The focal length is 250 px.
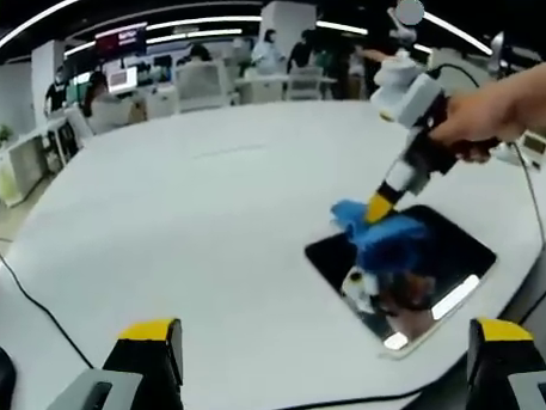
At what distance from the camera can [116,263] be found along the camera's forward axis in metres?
0.280

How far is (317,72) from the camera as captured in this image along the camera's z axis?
2773 mm

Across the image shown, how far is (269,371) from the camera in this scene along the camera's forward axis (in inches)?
6.76

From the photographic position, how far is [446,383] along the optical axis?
133 millimetres

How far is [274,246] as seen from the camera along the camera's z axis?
301mm

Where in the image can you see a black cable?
[66, 336]

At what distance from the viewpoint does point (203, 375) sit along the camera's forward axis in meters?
0.168

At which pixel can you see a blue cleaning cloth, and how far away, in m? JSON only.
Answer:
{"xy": [384, 238], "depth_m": 0.255}

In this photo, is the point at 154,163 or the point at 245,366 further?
the point at 154,163

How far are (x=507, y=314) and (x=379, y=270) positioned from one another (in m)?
0.167

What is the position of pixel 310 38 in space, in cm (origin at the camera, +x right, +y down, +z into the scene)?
(40.2, -223.9, 287.0)

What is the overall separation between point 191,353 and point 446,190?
1.612 ft

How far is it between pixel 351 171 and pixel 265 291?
1.064 feet

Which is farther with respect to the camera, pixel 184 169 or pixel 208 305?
pixel 184 169

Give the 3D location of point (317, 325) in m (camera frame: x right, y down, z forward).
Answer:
(0.036, 0.108, 0.206)

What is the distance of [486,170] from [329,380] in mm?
684

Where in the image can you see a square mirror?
[448,248]

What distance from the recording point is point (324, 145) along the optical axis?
24.40 inches

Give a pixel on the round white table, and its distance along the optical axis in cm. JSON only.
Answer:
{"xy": [197, 205], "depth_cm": 39.1}

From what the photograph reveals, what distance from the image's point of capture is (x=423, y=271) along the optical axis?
0.793 feet

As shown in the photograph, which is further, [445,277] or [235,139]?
[235,139]
